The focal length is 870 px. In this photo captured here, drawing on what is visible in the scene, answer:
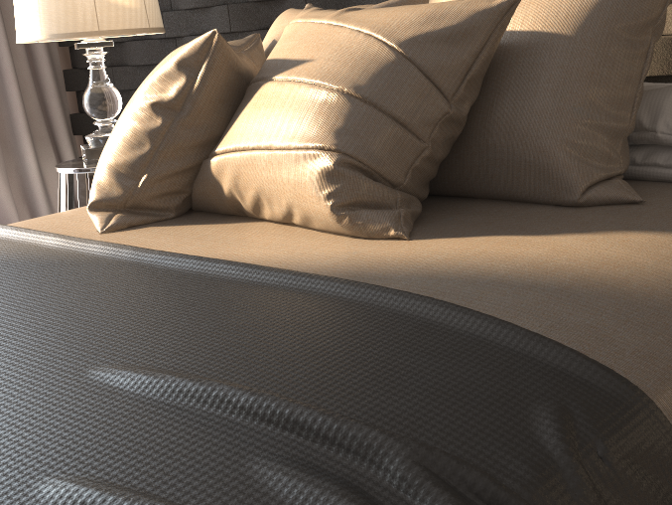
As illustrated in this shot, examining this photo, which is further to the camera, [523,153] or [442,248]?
[523,153]

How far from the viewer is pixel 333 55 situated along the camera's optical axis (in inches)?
62.8

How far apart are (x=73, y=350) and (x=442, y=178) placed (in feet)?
2.93

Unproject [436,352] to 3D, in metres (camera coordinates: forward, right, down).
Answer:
(0.94, 0.11, 0.11)

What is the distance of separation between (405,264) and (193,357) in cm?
42

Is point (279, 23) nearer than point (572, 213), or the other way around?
point (572, 213)

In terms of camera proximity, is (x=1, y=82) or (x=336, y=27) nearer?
(x=336, y=27)

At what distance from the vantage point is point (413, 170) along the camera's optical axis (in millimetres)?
1558

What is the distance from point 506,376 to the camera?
2.94 feet

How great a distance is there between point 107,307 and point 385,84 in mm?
630

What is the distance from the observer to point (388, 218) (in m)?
1.47

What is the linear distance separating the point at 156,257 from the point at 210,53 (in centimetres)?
49

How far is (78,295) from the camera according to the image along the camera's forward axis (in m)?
1.27

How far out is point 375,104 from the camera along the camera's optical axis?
1.52 m

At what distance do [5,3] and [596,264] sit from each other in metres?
3.37

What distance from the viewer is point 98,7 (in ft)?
8.98

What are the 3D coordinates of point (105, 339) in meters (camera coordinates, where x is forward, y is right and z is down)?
(1.07, -0.27, 0.10)

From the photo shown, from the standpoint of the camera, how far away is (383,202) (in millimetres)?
1504

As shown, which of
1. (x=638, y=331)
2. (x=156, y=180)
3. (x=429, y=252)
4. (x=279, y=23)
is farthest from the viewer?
(x=279, y=23)

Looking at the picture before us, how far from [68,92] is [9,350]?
3368 millimetres

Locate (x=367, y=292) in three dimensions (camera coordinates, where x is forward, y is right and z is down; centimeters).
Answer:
(110, 4, 5)

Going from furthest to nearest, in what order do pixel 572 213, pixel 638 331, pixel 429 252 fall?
pixel 572 213, pixel 429 252, pixel 638 331

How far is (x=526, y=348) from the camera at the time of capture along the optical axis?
37.2 inches
